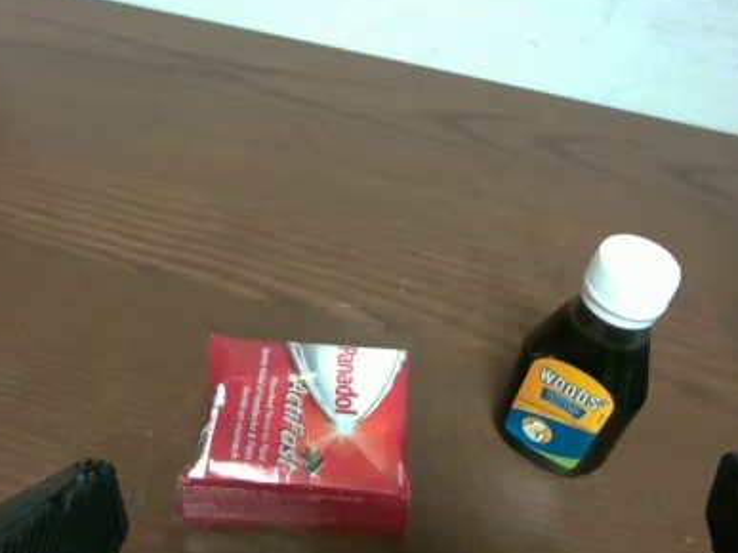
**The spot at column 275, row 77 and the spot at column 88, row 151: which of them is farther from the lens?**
spot at column 275, row 77

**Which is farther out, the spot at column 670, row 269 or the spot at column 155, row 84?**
spot at column 155, row 84

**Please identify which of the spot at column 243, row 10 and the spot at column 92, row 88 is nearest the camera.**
spot at column 92, row 88

